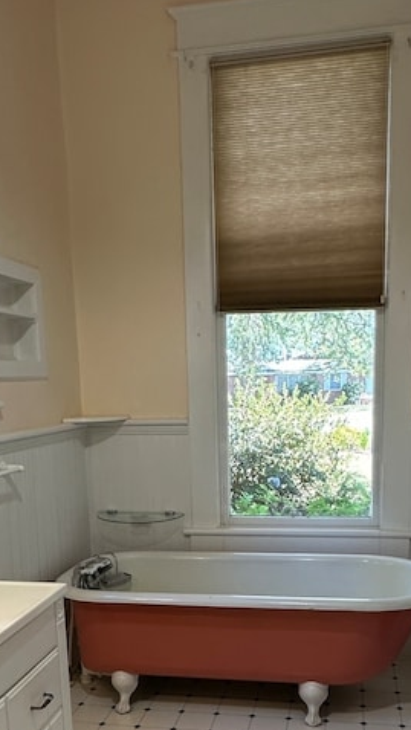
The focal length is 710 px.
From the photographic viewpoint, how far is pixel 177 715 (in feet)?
8.69

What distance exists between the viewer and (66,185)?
11.7 ft

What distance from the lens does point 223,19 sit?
11.1 feet

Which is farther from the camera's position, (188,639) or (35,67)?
(35,67)

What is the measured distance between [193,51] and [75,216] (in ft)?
2.82

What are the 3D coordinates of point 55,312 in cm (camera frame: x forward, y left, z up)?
(330, 67, 20)

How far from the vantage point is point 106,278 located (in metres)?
3.52

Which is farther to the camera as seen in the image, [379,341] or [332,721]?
[379,341]

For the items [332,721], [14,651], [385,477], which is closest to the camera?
[14,651]

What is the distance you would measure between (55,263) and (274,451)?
131 cm

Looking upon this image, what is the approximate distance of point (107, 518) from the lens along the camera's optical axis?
11.2 feet

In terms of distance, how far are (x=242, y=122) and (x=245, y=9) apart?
41 cm

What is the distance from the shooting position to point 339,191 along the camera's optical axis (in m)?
3.28

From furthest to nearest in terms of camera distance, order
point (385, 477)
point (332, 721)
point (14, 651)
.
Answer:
point (385, 477) > point (332, 721) > point (14, 651)

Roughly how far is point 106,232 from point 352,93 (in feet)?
4.00

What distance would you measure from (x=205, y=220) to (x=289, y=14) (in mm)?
855

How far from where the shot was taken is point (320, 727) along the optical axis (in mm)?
2510

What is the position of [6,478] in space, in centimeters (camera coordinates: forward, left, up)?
(264, 75, -45)

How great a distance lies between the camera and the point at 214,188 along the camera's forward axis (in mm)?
3419

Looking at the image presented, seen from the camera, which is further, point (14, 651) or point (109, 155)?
point (109, 155)

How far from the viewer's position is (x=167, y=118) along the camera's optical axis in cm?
347

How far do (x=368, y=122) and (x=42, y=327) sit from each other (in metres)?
1.63

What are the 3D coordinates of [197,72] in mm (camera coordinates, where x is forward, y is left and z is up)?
(3420, 32, 1204)
